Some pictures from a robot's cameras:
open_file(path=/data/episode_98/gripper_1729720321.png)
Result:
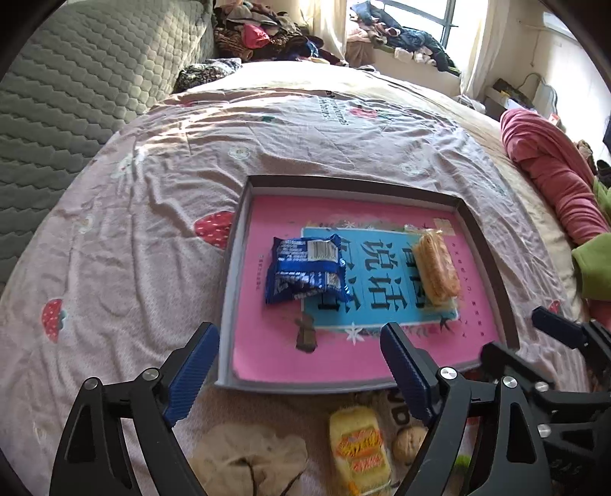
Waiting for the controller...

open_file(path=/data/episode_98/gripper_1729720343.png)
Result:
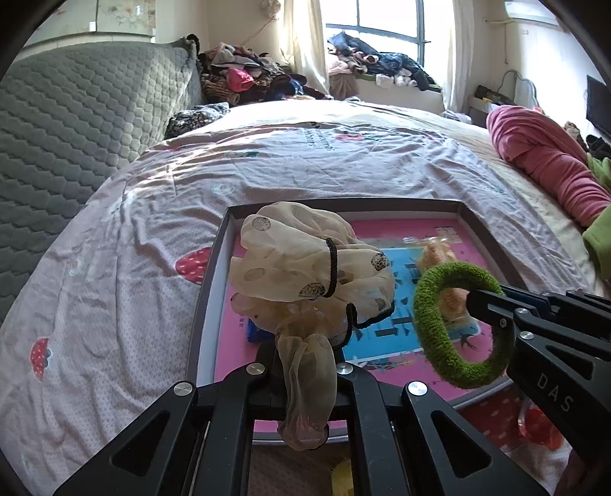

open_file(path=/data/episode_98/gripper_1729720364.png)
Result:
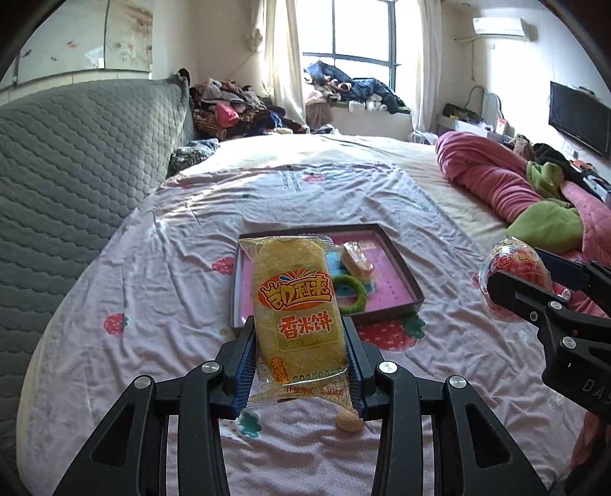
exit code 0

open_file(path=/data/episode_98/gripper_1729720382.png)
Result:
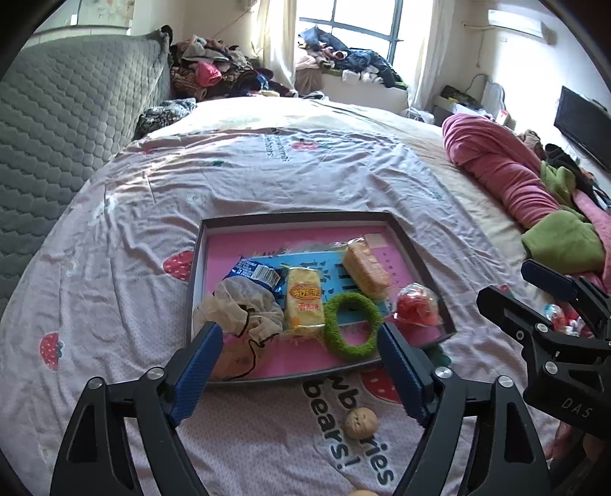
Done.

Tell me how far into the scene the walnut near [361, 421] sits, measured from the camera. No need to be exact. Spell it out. Seven inches
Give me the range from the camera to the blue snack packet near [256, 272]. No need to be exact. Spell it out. Eleven inches
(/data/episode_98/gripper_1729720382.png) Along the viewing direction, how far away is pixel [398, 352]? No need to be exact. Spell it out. Three inches
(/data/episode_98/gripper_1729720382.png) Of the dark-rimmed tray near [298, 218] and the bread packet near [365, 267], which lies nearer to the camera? The bread packet
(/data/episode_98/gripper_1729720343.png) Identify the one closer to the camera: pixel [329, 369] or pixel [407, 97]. Pixel [329, 369]
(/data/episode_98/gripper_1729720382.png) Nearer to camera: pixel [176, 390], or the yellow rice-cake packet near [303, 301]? Pixel [176, 390]
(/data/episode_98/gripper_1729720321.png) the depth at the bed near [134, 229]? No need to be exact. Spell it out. Ten inches
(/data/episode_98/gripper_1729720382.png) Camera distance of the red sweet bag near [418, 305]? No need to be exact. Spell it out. Nine inches
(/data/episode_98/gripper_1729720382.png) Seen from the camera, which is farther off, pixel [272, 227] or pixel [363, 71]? Pixel [363, 71]
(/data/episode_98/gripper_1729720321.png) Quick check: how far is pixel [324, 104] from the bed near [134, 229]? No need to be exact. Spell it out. Twenty inches
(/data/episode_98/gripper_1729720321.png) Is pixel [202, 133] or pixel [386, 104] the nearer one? Pixel [202, 133]
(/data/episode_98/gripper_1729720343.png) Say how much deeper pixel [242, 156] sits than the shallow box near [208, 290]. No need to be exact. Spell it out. Nine inches
